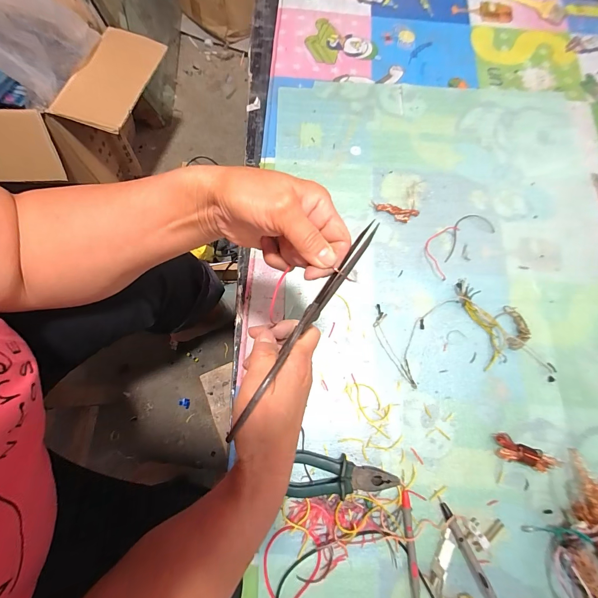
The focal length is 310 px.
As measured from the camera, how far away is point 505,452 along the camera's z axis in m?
0.424

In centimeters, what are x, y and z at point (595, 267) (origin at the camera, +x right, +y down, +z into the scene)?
(50.1, -5.3, 52.1)

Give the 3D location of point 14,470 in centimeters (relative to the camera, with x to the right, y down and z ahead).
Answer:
(-20.4, 12.3, 22.1)

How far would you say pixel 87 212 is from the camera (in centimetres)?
24.9

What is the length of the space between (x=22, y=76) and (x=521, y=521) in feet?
3.372

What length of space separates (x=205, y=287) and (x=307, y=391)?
326 millimetres

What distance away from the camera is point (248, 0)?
920 mm

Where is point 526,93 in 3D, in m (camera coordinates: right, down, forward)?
(0.465, -0.421, 0.631)

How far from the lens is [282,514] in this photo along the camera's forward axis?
40.3 centimetres

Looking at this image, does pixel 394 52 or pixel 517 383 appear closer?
pixel 517 383

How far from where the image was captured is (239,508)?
0.721ft

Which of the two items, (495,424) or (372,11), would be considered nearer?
(495,424)

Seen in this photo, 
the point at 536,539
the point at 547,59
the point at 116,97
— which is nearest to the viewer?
the point at 536,539

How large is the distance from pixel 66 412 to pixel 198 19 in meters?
1.227

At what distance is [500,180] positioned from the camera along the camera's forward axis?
0.567 m

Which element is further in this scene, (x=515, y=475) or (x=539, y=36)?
(x=539, y=36)

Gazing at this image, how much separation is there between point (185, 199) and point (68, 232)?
0.102m

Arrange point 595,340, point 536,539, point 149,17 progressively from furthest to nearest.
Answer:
point 149,17
point 595,340
point 536,539

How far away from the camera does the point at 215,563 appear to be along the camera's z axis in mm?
214

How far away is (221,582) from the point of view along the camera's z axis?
0.716 feet

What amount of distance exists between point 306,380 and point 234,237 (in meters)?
0.132

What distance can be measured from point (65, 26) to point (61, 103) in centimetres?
12.5

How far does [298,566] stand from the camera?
0.384 m
